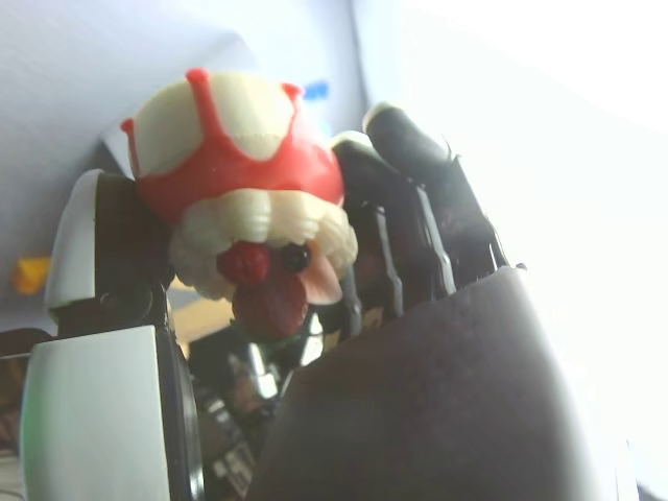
### From the camera, how far is pixel column 238, row 54? Roughly is fine. Spell it out.
Twenty-eight centimetres

### How far is pixel column 271, row 43 from where the picture was taken? Roughly is fine. Spell it out.
Thirty-one centimetres

### I'd like the distance from the camera to pixel column 203, row 21. Roughly is fine. Spell it out.
Twenty-six centimetres

### Nearer to camera: pixel column 19, row 207, or pixel column 325, row 46?
Pixel column 19, row 207

### What's the camera depth reading for pixel column 91, row 72? Roughly is fine. Spell it out.
Twenty-four centimetres

### Range to pixel column 305, row 32? Roughly is fine. Spell it out.
Thirty-three centimetres

### Let me check the distance from pixel column 325, row 46 to pixel column 305, row 32. Roughly is fine. Spell it out.
Three centimetres

### How far is pixel column 203, row 21 away from pixel column 238, row 54? Roughly is fine. Spell it out.
Three centimetres

